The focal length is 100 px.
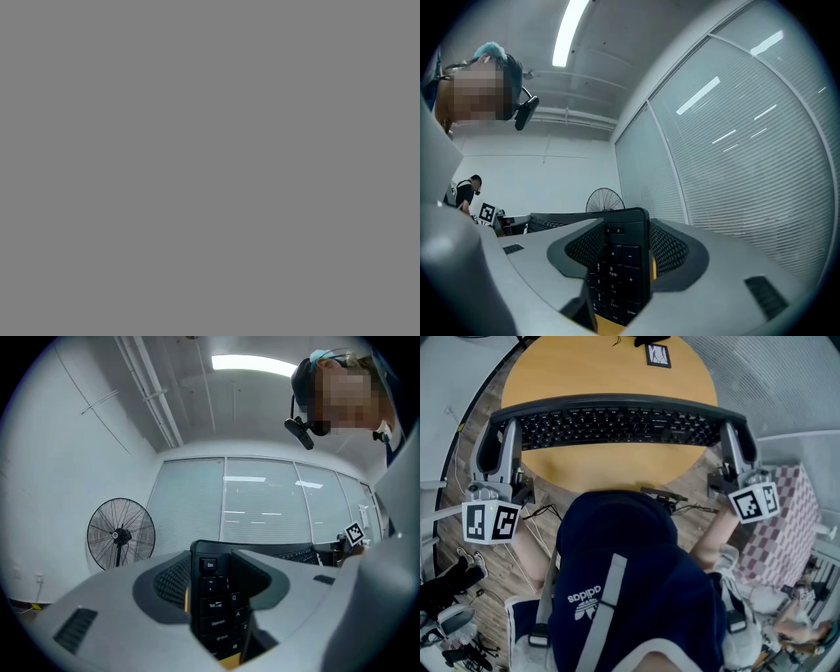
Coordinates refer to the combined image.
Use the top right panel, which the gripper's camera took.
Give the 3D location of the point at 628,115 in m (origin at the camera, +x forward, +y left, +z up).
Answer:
(1.523, 0.041, 0.875)

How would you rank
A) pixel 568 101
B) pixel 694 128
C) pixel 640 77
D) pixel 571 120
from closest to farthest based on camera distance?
pixel 694 128 → pixel 640 77 → pixel 571 120 → pixel 568 101

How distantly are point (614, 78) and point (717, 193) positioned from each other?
8.181 feet

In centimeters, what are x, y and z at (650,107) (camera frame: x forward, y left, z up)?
(109.7, -24.4, 75.9)

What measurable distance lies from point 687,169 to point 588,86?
2.45 metres

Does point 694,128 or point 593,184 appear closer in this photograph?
point 694,128

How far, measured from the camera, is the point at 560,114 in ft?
4.55

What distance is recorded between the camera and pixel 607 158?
78.91 inches

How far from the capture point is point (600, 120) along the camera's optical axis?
5.708ft

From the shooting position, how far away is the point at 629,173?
1.47 m

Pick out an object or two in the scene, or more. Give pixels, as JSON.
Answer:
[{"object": "keyboard", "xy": [620, 266]}]

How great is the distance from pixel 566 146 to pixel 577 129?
1.692ft

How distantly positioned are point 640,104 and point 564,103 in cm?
179.6

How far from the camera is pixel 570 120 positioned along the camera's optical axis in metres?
1.51

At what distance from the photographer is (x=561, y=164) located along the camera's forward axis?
153.0 centimetres

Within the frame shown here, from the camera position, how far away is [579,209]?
1396 mm

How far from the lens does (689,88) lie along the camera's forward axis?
0.66 m

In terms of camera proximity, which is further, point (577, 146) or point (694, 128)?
point (577, 146)
